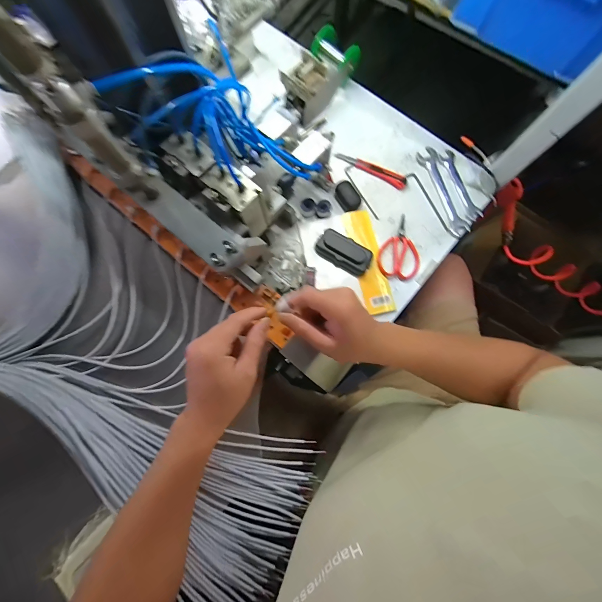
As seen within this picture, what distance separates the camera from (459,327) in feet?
1.982

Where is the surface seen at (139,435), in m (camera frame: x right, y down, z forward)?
(-0.205, 0.171, 0.348)

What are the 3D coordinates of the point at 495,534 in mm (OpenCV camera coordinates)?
(132, 158, 186)

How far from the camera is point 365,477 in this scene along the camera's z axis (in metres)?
0.290

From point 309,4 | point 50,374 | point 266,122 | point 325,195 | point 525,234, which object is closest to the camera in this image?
point 50,374

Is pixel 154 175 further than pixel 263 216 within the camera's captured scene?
No

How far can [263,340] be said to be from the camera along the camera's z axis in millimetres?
302

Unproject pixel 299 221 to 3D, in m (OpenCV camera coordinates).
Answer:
(-0.004, -0.157, 0.545)

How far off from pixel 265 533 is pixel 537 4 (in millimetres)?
800

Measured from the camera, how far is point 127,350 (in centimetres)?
38.0

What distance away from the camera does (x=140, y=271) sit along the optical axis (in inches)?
15.66

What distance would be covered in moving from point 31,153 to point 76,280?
8.44 inches

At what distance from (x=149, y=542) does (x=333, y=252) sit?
0.451m

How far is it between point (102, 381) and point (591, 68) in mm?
767

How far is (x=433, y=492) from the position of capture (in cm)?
23.3

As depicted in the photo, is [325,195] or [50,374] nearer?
[50,374]

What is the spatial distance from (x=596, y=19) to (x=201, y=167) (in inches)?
21.47

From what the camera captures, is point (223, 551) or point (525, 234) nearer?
point (223, 551)

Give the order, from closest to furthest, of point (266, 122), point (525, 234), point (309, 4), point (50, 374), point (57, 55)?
1. point (57, 55)
2. point (50, 374)
3. point (266, 122)
4. point (525, 234)
5. point (309, 4)

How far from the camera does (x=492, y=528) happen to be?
0.189 meters

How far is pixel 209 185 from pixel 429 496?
40.6cm

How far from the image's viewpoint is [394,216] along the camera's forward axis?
543 mm

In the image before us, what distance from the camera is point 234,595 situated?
316mm
